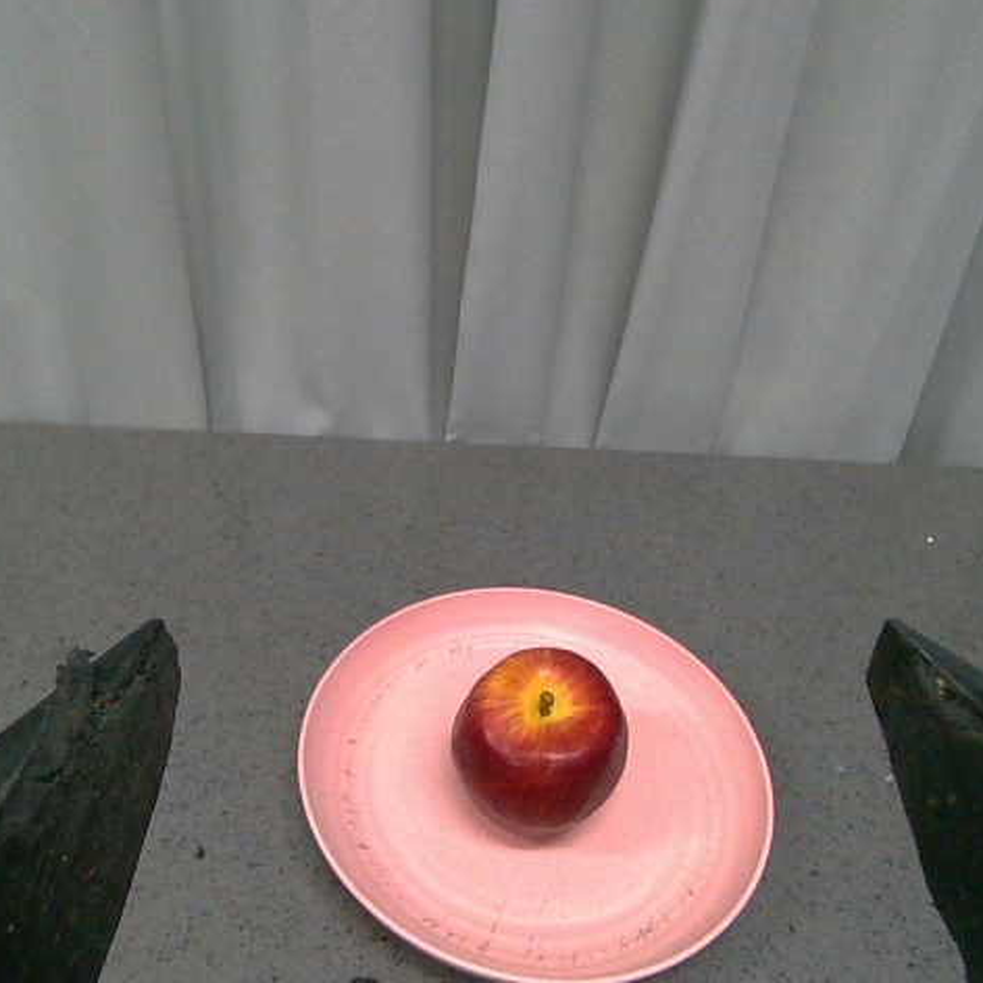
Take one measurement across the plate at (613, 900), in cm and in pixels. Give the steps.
Physical size ≈ 22.2 cm
Edges: (300, 786), (769, 786)
Size in pixels = 769 - 300 = 469 px
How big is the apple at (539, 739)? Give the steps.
Physical size ≈ 7.6 cm
Edges: (500, 660), (580, 820)
Size in pixels = sqrt((580 - 500)^2 + (820 - 660)^2) = 179 px
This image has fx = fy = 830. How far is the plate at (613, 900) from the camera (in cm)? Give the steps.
Distance from the camera = focal length * physical size / size in pixels = 830 * 22.2 / 469 = 39.3 cm
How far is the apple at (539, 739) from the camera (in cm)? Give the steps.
Distance from the camera = focal length * physical size / size in pixels = 830 * 7.6 / 179 = 35.2 cm
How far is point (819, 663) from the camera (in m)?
0.506
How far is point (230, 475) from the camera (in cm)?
64.3
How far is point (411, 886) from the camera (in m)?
0.366
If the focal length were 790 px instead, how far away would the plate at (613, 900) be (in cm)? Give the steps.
Distance from the camera = focal length * physical size / size in pixels = 790 * 22.2 / 469 = 37.4 cm
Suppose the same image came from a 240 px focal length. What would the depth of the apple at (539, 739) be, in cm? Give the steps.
Distance from the camera = focal length * physical size / size in pixels = 240 * 7.6 / 179 = 10.2 cm
